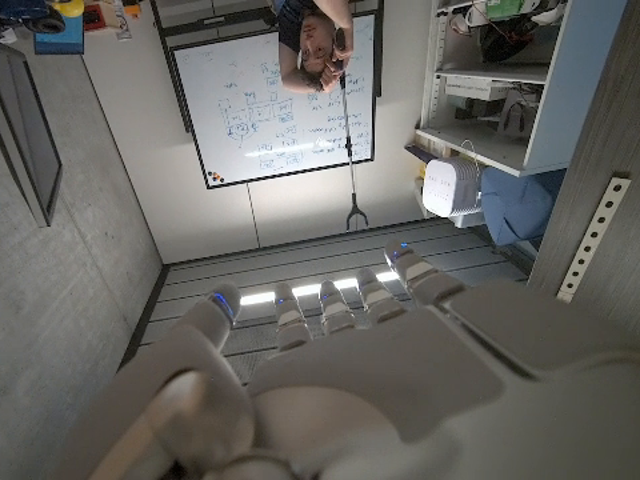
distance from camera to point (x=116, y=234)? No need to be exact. 1.8 m.
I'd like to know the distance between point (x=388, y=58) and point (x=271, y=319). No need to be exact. 1.8 m.
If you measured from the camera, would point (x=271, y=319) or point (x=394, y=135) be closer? Point (x=271, y=319).
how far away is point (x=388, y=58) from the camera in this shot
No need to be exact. 2.1 m.
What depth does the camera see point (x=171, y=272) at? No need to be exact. 2.4 m.
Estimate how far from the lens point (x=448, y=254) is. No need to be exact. 2.4 m.
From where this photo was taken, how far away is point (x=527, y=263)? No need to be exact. 2.2 m.
